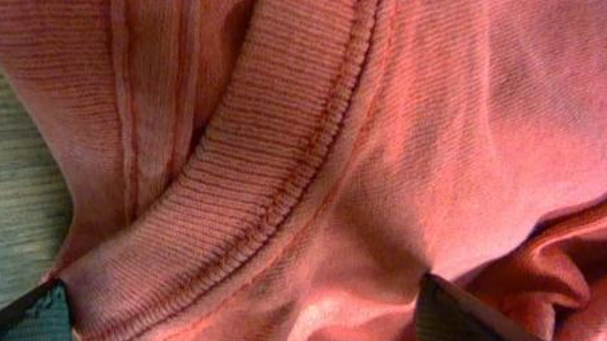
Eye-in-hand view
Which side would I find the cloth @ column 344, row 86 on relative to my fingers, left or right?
Right
